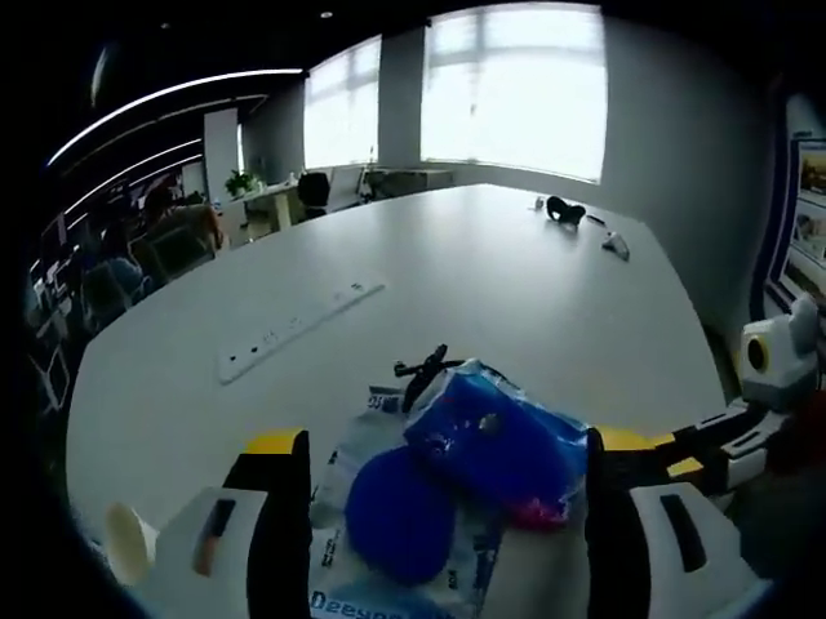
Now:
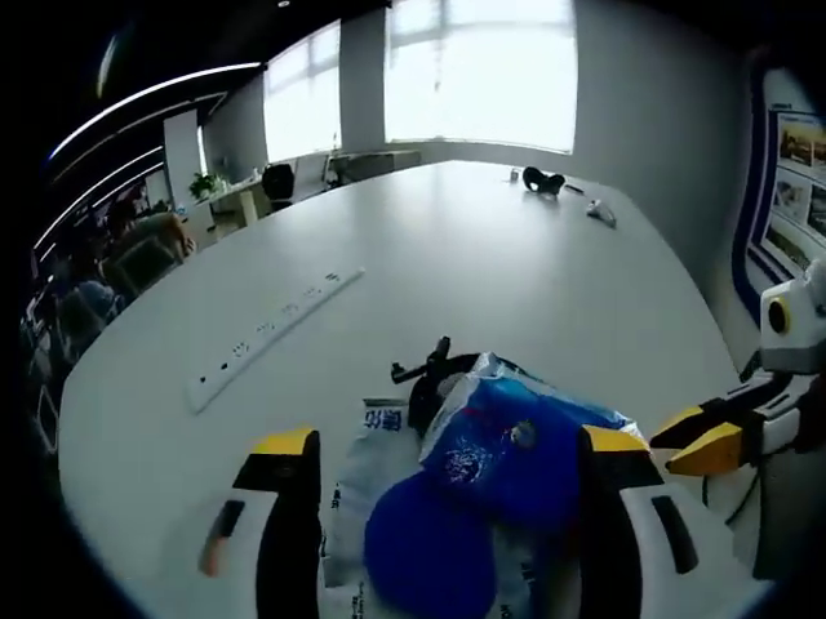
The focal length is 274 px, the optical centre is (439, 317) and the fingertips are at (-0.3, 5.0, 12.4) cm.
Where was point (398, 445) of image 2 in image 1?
[391, 424]
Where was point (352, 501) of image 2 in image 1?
[346, 462]
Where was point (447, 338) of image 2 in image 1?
[444, 345]
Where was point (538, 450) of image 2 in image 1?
[504, 439]
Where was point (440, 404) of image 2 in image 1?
[422, 391]
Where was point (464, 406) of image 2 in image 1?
[441, 394]
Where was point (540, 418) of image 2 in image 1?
[507, 414]
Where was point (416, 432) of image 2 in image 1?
[405, 415]
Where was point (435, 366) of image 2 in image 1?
[430, 366]
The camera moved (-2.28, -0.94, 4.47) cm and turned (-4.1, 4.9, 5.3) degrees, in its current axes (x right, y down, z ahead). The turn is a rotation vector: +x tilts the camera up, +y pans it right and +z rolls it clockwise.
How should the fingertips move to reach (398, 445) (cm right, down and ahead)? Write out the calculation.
In image 1: (391, 424)
Lens distortion: too large to triangulate
Estimated depth ≈ 17.4 cm
Right of the camera ≈ -2.9 cm
Down from the camera ≈ 8.9 cm
Offset = (right, down, depth) - fingertips = (-2.9, 8.9, 17.4) - (-0.3, 5.0, 12.4) = (-2.6, 3.9, 5.0) cm
Between the fingers? no
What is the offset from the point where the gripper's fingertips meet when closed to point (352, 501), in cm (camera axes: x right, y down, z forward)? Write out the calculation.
In image 1: (346, 462)
Lens distortion: too large to triangulate
Estimated depth ≈ 13.7 cm
Right of the camera ≈ -5.4 cm
Down from the camera ≈ 11.5 cm
Offset = (right, down, depth) - fingertips = (-5.4, 11.5, 13.7) - (-0.3, 5.0, 12.4) = (-5.1, 6.5, 1.3) cm
Between the fingers? no
